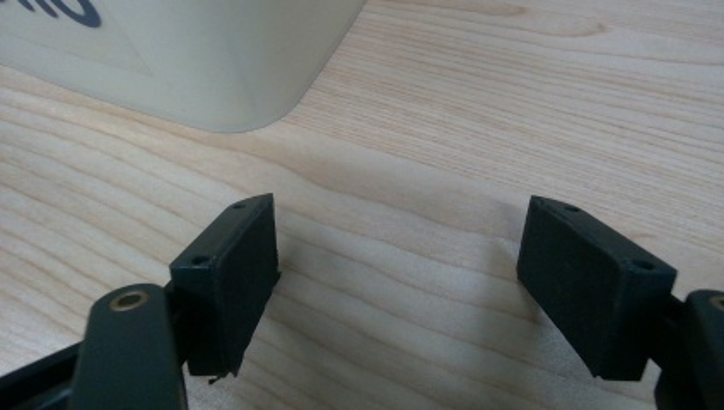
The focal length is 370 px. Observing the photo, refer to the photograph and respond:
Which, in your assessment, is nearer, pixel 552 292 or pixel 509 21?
pixel 552 292

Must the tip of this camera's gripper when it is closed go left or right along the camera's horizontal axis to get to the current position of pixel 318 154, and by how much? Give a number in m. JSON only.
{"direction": "left", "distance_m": 0.023}

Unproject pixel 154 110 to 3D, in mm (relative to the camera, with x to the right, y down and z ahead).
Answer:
(-72, -33, 128)

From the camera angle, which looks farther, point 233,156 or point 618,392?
point 233,156

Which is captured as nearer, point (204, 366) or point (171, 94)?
point (204, 366)

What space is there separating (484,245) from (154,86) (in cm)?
11.1

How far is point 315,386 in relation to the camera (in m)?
0.091

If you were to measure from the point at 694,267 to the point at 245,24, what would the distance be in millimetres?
141

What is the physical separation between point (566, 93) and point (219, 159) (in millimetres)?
127

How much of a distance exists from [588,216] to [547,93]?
0.250 feet

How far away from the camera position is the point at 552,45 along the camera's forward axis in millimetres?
150

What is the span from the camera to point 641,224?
0.364 feet

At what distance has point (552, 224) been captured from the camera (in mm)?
79

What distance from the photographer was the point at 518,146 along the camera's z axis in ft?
0.413

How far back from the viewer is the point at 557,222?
0.254 feet

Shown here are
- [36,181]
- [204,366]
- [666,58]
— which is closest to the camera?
[204,366]

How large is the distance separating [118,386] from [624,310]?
0.247 feet

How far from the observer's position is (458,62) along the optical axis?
0.479 ft

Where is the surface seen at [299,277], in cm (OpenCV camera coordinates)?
(-1.7, 2.1, 10.4)

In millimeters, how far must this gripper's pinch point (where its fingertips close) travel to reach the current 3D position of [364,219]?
8

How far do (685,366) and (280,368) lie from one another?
0.081 meters

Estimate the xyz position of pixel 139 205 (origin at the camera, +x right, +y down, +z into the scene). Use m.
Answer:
(-0.070, 0.000, 0.117)

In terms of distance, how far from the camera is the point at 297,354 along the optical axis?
95mm

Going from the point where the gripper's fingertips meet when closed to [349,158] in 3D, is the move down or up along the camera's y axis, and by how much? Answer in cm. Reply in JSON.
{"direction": "up", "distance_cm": 2.2}

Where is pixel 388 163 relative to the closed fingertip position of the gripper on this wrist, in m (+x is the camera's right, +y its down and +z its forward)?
(0.000, -0.020, 0.011)

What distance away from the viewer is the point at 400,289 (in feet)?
0.336

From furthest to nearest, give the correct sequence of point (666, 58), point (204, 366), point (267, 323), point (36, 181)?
point (666, 58)
point (36, 181)
point (267, 323)
point (204, 366)
